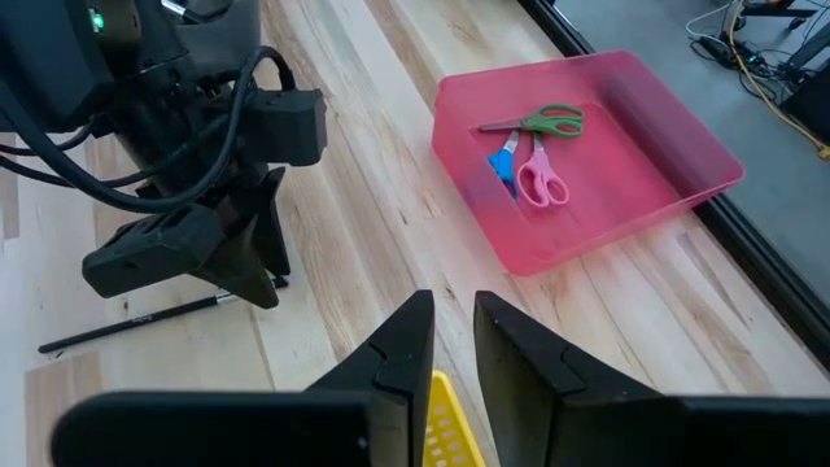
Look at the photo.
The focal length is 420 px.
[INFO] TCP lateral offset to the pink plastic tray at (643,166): 24.5 cm right.
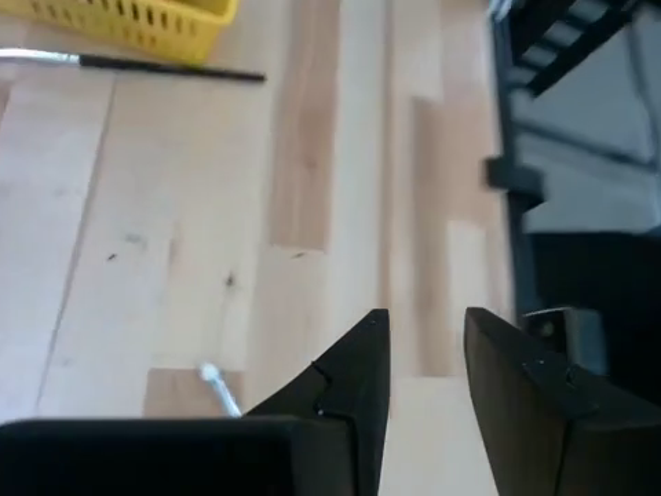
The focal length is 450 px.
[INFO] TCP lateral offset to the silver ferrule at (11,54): 21.9 cm left.
